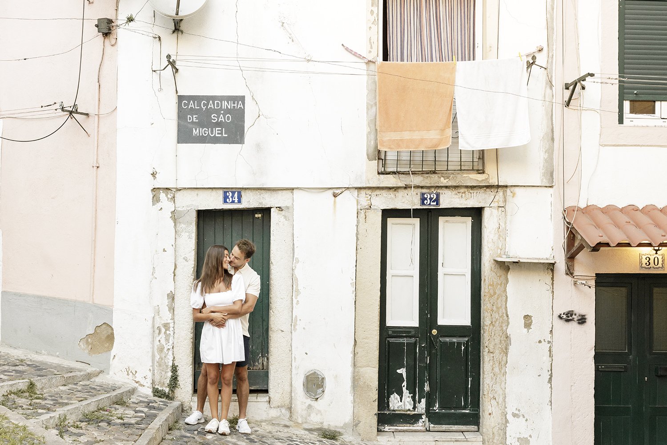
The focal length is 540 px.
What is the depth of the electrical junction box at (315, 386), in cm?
620.3
